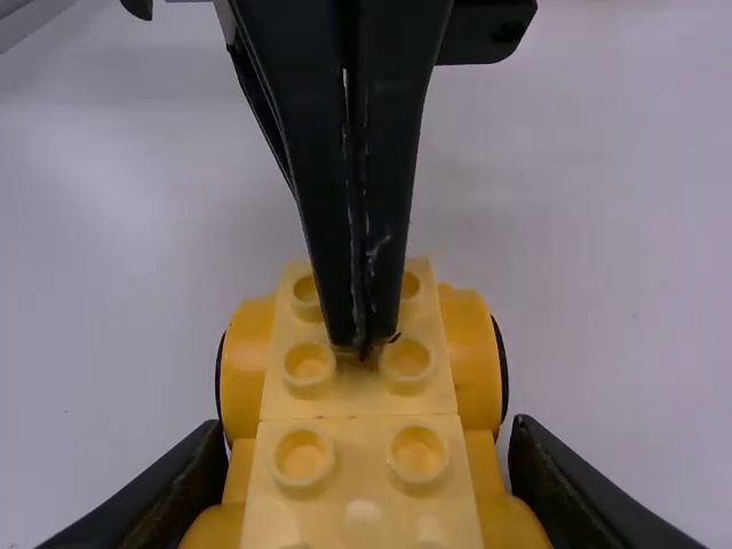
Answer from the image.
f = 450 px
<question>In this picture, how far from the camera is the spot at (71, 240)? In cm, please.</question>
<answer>16.7</answer>
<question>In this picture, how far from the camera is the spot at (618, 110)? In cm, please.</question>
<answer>21.7</answer>
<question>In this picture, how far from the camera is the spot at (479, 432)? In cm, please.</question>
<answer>8.3</answer>
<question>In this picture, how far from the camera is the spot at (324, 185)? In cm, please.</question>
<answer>6.4</answer>
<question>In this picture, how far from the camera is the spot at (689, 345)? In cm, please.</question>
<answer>12.2</answer>
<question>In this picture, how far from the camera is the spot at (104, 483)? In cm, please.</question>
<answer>10.4</answer>
